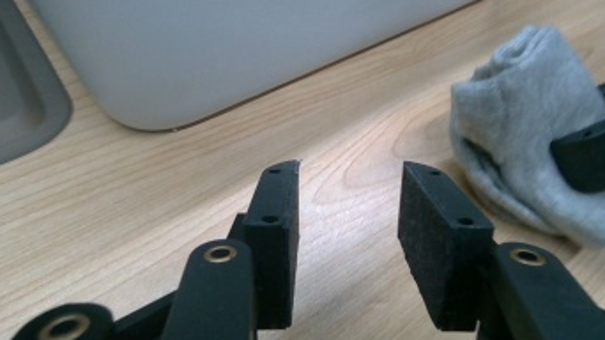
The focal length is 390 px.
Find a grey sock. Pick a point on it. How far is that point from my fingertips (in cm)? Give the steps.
Where the fingertips would meet: pixel (346, 197), depth ~ 11.4 cm
Grey sock: pixel (529, 100), depth ~ 12.9 cm
Forward = object depth - fingertip depth = 12.9 - 11.4 = 1.5 cm
Right of the fingertips ~ 6.4 cm
Down from the fingertips ~ -3.2 cm
Total distance = sqrt(forward**2 + right**2 + down**2) = sqrt(1.5**2 + 6.4**2 + (-3.2)**2) = 7.3 cm
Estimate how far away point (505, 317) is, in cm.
6.2
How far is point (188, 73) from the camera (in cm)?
15.3
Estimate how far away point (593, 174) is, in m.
0.131
